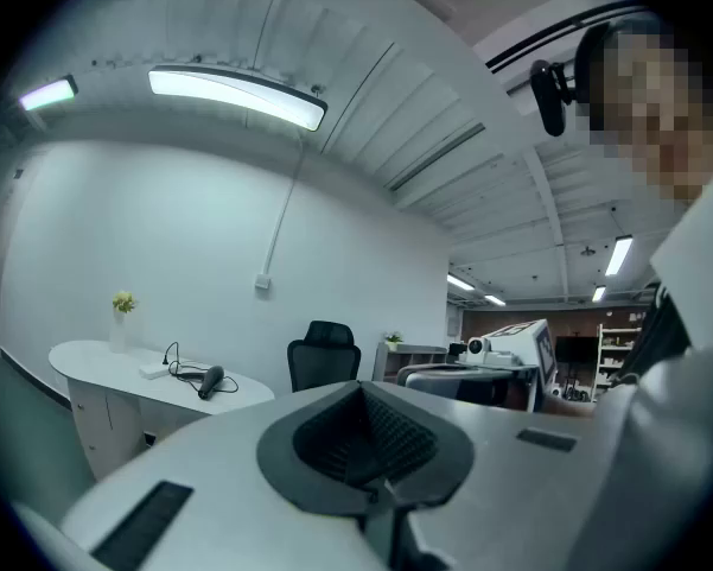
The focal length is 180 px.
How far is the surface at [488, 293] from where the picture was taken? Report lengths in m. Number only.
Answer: 3.76
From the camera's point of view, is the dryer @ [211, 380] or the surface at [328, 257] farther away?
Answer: surface at [328, 257]
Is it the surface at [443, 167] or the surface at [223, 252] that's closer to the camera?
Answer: surface at [223, 252]
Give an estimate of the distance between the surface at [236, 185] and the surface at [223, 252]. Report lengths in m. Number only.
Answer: 0.52
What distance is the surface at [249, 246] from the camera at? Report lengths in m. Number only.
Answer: 1.11
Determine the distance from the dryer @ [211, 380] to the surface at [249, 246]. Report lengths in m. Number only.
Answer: 0.85
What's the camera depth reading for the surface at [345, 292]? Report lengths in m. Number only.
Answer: 1.41
